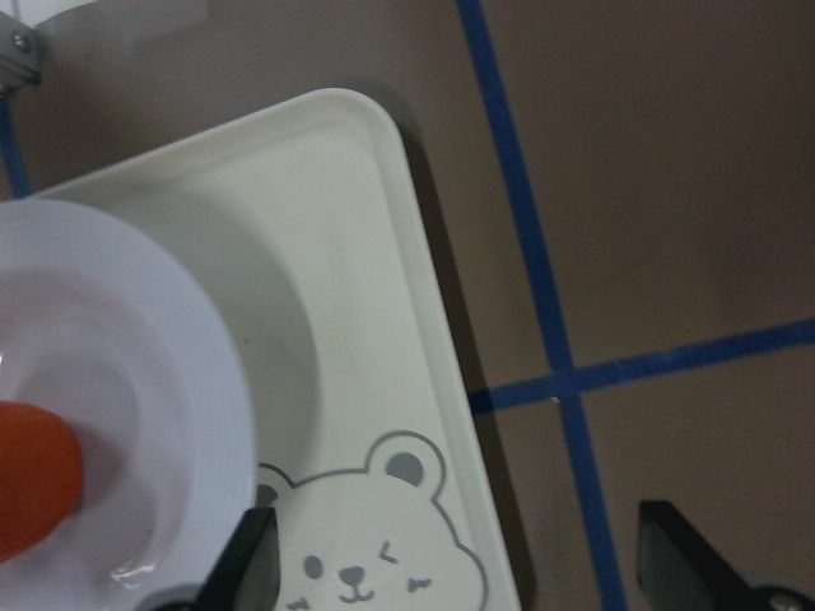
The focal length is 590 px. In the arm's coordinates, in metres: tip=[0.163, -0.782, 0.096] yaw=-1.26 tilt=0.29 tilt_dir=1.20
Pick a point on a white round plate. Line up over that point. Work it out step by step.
White round plate: at (117, 344)
Where the gripper would land: (489, 456)
Offset right in the picture ≈ -0.176 m
Offset up in the picture ≈ 0.052 m
Picture right, in the arm's axes = (cos(yaw), sin(yaw)) = (cos(-1.26), sin(-1.26)) = (0.306, -0.952)
Picture up, in the arm's axes = (-sin(yaw), cos(yaw)) = (0.952, 0.306)
Move = offset right · picture right + offset up · picture up = -0.176 · (0.306, -0.952) + 0.052 · (0.952, 0.306) = (-0.004, 0.183) m
Target = tip + move = (0.163, -0.782) + (-0.004, 0.183) = (0.159, -0.599) m
Distance to move = √((-0.004)² + 0.183²) = 0.183 m
Lined up to begin with (within 0.02 m)? 0.183 ≥ 0.02, so no
